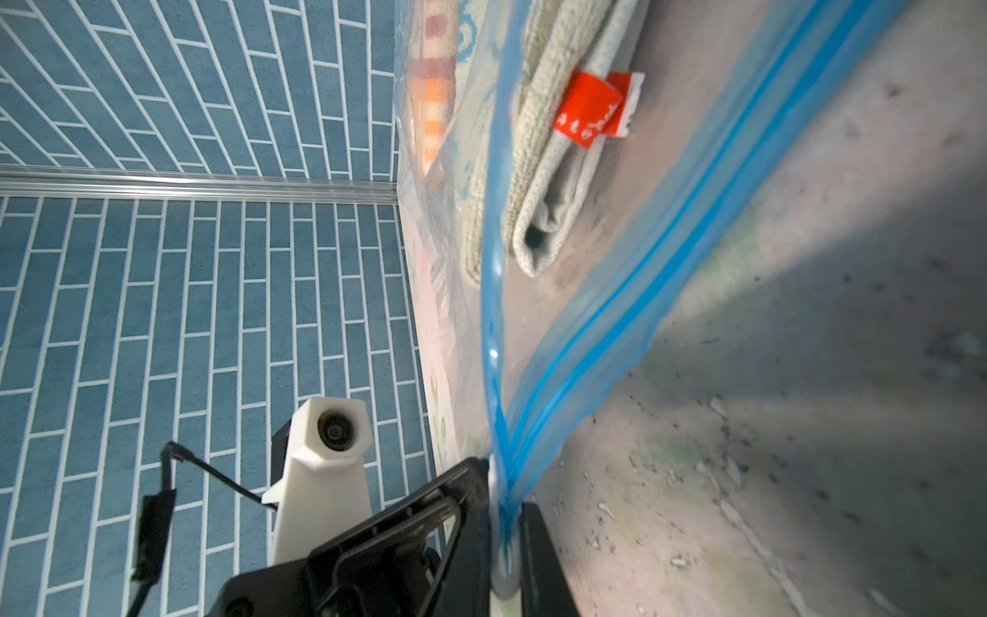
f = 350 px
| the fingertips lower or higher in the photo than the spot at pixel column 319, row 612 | higher |
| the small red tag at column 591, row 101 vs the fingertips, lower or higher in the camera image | higher |
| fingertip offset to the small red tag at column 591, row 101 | right 24 mm; up 95 mm; forward 47 mm |
